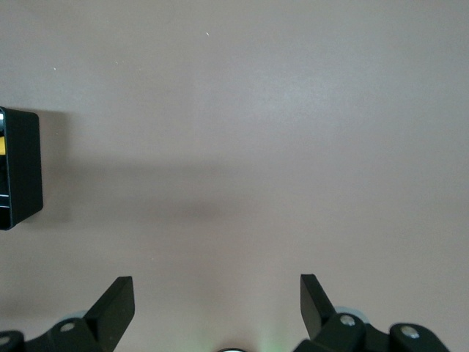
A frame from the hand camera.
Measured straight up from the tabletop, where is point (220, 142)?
Its height is 0.0cm.
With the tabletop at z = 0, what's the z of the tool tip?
The drop is 46.7cm.
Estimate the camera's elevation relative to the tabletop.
The camera is at 61.6cm.
